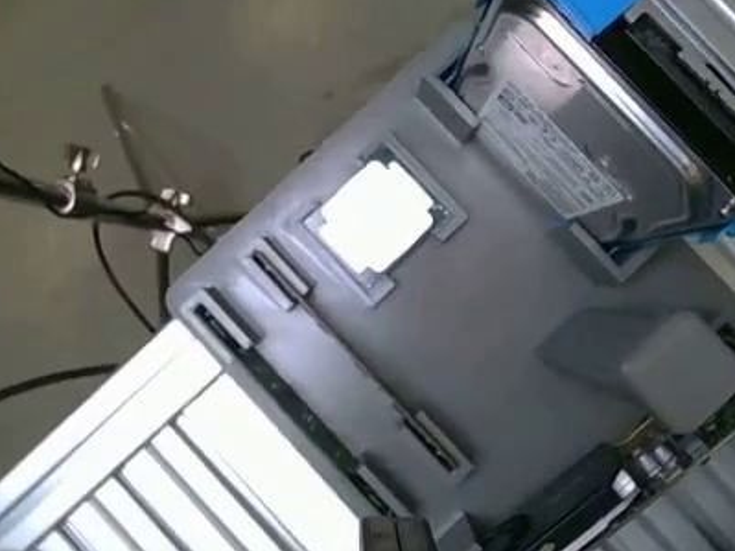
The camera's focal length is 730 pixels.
Tell me the distance from the viewpoint to the ram at pixel x=301, y=411.
Answer:
340 mm
what is distance of the processor chip at pixel x=382, y=220 to the camera
Answer:
344 mm
How do the hard drive at pixel x=584, y=113 and the grey parts tray at pixel x=524, y=316 compare, which is closer to the camera?
Answer:
The hard drive
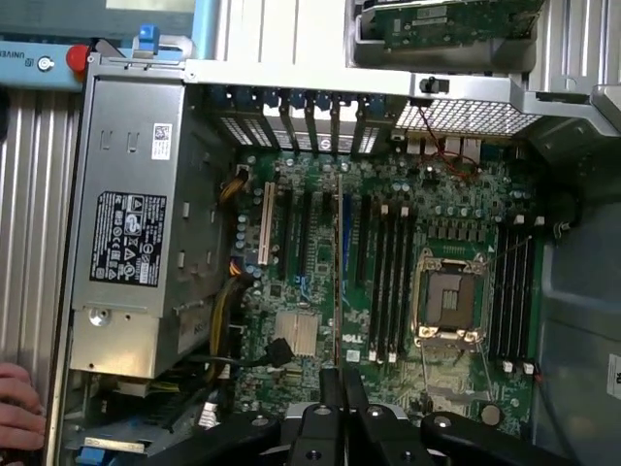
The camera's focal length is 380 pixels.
Tell me the distance from the viewpoint to the spot at pixel x=44, y=207.
Answer:
436 mm
what is distance of the spot at pixel x=597, y=99 to the camera
Answer:
258 mm
How do the spot at pixel x=519, y=103 and the spot at pixel x=53, y=29 compare, which is closer to the camera?
Answer:
The spot at pixel x=519, y=103
